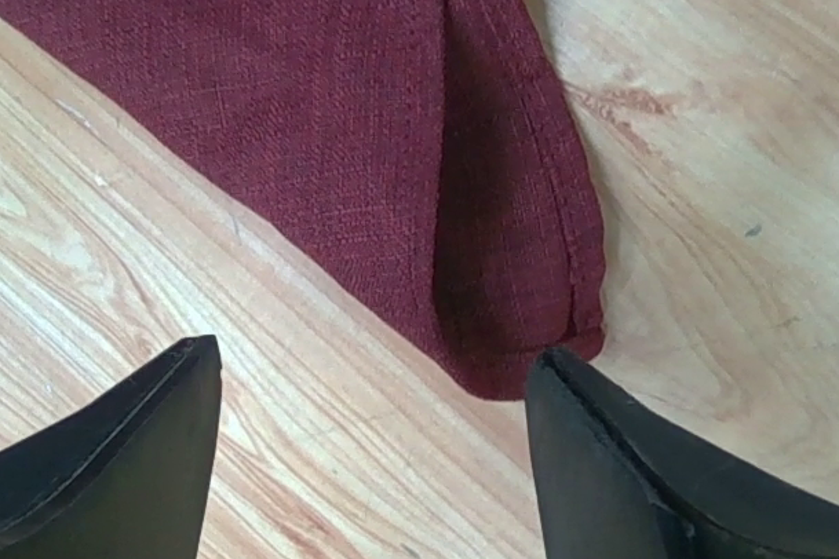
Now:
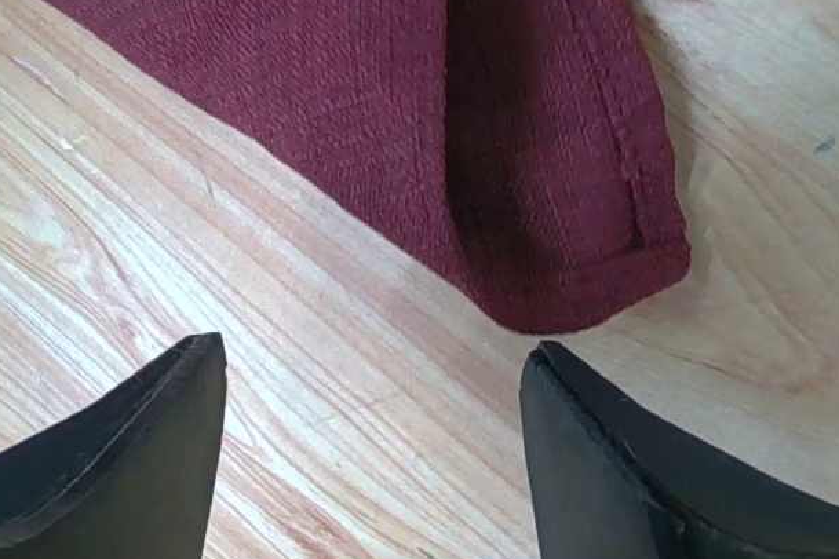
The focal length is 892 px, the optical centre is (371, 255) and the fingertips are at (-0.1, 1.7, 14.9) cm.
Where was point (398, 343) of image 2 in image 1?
[398, 369]
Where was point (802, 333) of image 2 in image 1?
[728, 374]
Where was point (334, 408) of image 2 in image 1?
[334, 422]
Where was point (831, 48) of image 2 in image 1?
[761, 159]
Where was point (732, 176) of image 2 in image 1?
[682, 249]
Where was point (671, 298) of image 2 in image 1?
[627, 344]
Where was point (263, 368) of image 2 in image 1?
[272, 386]
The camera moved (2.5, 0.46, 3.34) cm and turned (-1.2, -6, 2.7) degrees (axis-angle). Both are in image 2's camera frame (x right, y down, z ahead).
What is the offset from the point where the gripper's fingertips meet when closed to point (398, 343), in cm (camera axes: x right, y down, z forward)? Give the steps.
Same point in image 1: (398, 369)
Lens distortion: small
With the camera's turn undone = (398, 369) rotated by (1.2, 6, -2.7) degrees = (497, 347)
Shift in x = 497 − 398 = 99 px
Pixels from centre = 497 − 371 = 126 px
Depth = (focal length × move right − pixels from centre × move ahead) ÷ shift = (892 × 2.5 − 126 × 3.34) ÷ 99 = (2230 − 420.84) ÷ 99 = 1809.16 ÷ 99 = 18.3 cm
Right of the camera = (x − centre x) × depth ÷ focal length = (398 − 371) × 18.3 ÷ 892 = 0.6 cm
Down from the camera = (y − centre y) × depth ÷ focal length = (343 − 255) × 18.3 ÷ 892 = 1.8 cm
From the fingertips = (right, down, depth) − fingertips = (0.6, 1.8, 18.3) − (-0.1, 1.7, 14.9) = (0.7, 0.1, 3.4) cm
Between the fingers? no
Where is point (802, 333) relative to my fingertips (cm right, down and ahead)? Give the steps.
Same point in image 1: (728, 374)
Lens distortion: small
With the camera's turn undone = (728, 374) rotated by (1.2, 6, -2.7) degrees = (846, 340)
Shift in x = 846 − 802 = 44 px
Pixels from centre = 846 − 371 = 475 px
Depth = (focal length × move right − pixels from centre × move ahead) ÷ shift = (892 × 2.5 − 475 × 3.34) ÷ 44 = (2230 − 1586.5) ÷ 44 = 643.5 ÷ 44 = 14.6 cm
Right of the camera = (x − centre x) × depth ÷ focal length = (802 − 371) × 14.6 ÷ 892 = 7.1 cm
Down from the camera = (y − centre y) × depth ÷ focal length = (333 − 255) × 14.6 ÷ 892 = 1.3 cm
From the fingertips = (right, down, depth) − fingertips = (7.1, 1.3, 14.6) − (-0.1, 1.7, 14.9) = (7.2, -0.4, -0.3) cm
Between the fingers? no
